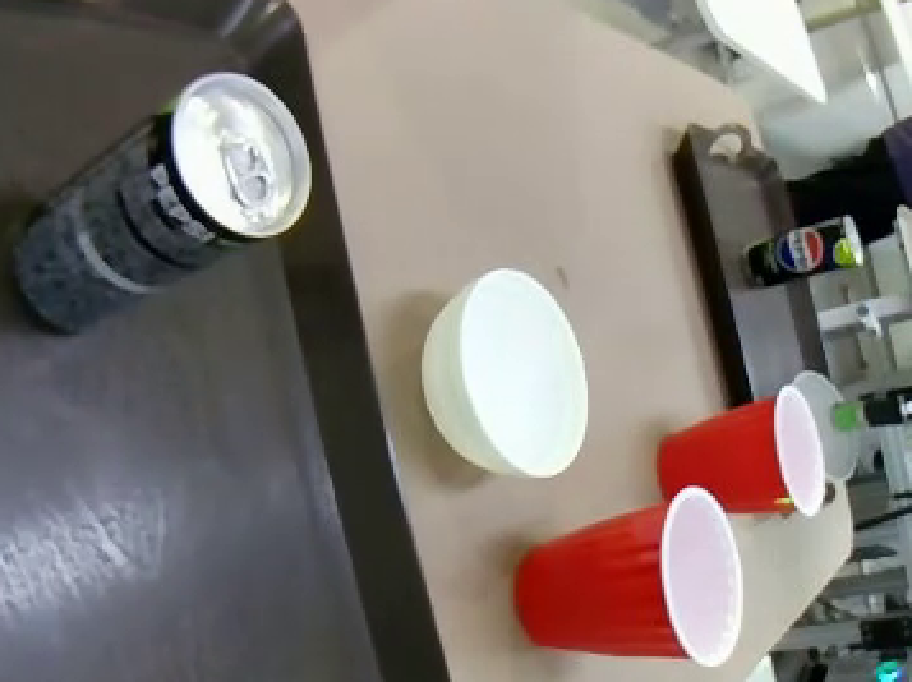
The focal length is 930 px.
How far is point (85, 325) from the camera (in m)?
0.30
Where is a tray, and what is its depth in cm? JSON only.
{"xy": [106, 632], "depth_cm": 29.9}
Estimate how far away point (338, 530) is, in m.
0.41
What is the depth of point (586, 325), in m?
0.65
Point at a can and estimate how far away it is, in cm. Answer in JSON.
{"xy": [208, 180], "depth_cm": 23.1}
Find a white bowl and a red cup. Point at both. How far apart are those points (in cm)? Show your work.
White bowl: pixel (501, 363), depth ≈ 47.4 cm
Red cup: pixel (645, 583), depth ≈ 45.7 cm
Difference in the image plane ≈ 13.2 cm
Depth difference = 47.4 − 45.7 = 1.7 cm
Straight-line distance = √(difference in the image plane² + depth difference²) = √(13.2² + 1.7²) = 13.3 cm
